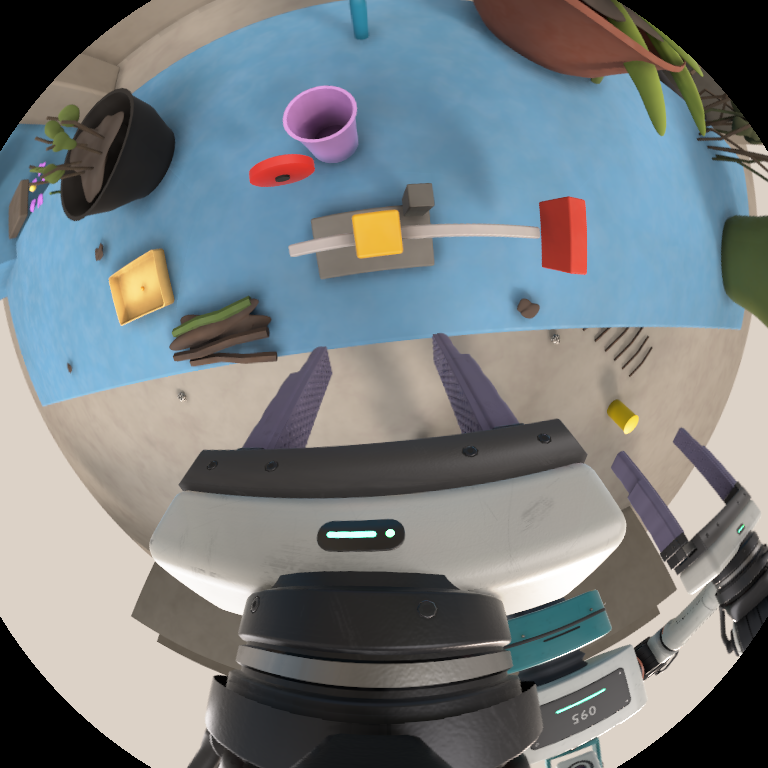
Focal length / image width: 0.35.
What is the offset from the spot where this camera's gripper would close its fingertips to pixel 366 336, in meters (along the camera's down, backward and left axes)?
(-0.059, -0.256, 0.028)

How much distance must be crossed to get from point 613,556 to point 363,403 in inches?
90.96

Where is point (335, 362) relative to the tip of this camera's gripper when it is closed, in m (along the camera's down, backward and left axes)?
(-0.053, -0.735, 0.169)

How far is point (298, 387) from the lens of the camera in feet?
0.475

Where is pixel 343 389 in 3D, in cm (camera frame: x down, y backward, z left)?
(2.0, -99.4, 15.0)

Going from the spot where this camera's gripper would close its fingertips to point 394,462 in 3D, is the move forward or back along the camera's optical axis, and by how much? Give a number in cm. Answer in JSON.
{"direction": "back", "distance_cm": 13.5}

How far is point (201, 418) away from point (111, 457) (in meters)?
1.355

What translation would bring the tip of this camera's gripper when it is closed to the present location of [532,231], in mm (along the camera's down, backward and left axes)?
(-171, -63, -191)

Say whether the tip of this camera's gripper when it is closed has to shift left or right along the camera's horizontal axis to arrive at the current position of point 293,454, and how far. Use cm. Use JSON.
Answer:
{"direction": "left", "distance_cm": 2.6}

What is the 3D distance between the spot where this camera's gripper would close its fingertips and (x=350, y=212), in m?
0.273

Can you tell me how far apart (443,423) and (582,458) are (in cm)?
103.3

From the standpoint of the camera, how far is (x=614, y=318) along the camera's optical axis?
1.413ft

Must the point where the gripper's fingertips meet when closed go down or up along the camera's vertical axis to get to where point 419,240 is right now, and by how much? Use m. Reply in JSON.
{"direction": "up", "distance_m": 0.192}

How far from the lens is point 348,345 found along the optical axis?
1.551 ft

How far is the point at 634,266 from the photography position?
37.0 centimetres

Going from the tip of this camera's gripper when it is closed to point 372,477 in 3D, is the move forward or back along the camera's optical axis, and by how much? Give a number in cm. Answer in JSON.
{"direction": "back", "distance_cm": 13.9}

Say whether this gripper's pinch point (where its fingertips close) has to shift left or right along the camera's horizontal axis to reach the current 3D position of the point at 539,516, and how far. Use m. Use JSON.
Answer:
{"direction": "right", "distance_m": 0.037}

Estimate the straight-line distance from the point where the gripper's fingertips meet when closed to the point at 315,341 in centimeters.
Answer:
29.1

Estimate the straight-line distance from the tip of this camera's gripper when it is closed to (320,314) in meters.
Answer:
0.277

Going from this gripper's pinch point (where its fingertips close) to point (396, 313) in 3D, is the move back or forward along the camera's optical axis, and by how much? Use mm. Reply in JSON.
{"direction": "forward", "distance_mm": 237}
